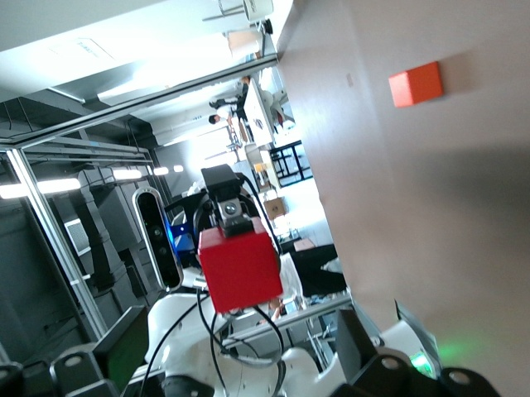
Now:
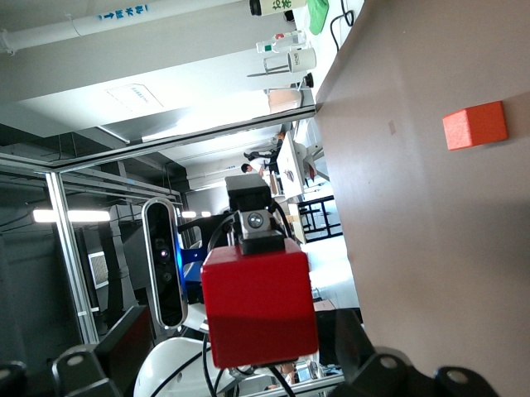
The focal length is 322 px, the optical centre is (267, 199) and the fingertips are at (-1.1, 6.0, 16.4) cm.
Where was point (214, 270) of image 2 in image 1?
[206, 252]
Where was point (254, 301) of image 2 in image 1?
[240, 269]
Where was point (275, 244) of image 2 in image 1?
[247, 228]
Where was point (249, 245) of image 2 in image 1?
[229, 231]
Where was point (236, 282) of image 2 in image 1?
[223, 259]
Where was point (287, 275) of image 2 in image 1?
[259, 250]
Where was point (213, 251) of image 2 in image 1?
[202, 235]
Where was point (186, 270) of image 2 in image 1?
[176, 241]
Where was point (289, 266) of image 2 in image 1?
[259, 244]
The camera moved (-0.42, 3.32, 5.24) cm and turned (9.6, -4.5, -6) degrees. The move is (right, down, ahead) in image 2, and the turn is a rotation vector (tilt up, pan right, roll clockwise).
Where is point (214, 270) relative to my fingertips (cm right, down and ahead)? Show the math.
Match in image 1: (206, 252)
Lens distortion: small
Without the rotation = (206, 252) rotated by (-9.6, 4.5, 6) degrees = (222, 303)
Parallax in y = 303 - 270 = 33 px
Pixels from centre = 303 - 199 = 104 px
Depth = (focal length * move down - pixels from centre * move ahead) / parallax = (322 * 3.32 - 104 * 5.24) / 33 = (1069.04 - 544.96) / 33 = 524.08 / 33 = 15.9 cm
Right of the camera = (x - centre x) * depth / focal length = (214 - 267) * 15.9 / 322 = -2.6 cm
Down from the camera = (y - centre y) * depth / focal length = (270 - 199) * 15.9 / 322 = 3.5 cm
Offset = (right, down, depth) - fingertips = (-2.6, 3.5, 15.9) - (-1.1, 6.0, 16.4) = (-1.5, -2.5, -0.5) cm
Between the fingers? no
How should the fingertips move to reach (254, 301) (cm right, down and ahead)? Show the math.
Match in image 1: (240, 269)
Lens distortion: small
Without the rotation = (240, 269) rotated by (-9.6, 4.5, 6) degrees = (254, 326)
Parallax in y = 326 - 301 = 25 px
Pixels from centre = 326 - 199 = 127 px
Depth = (focal length * move down - pixels from centre * move ahead) / parallax = (322 * 3.32 - 127 * 5.24) / 25 = (1069.04 - 665.48) / 25 = 403.56 / 25 = 16.1 cm
Right of the camera = (x - centre x) * depth / focal length = (254 - 267) * 16.1 / 322 = -0.7 cm
Down from the camera = (y - centre y) * depth / focal length = (301 - 199) * 16.1 / 322 = 5.1 cm
Offset = (right, down, depth) - fingertips = (-0.7, 5.1, 16.1) - (-1.1, 6.0, 16.4) = (0.4, -0.9, -0.3) cm
Between the fingers? yes
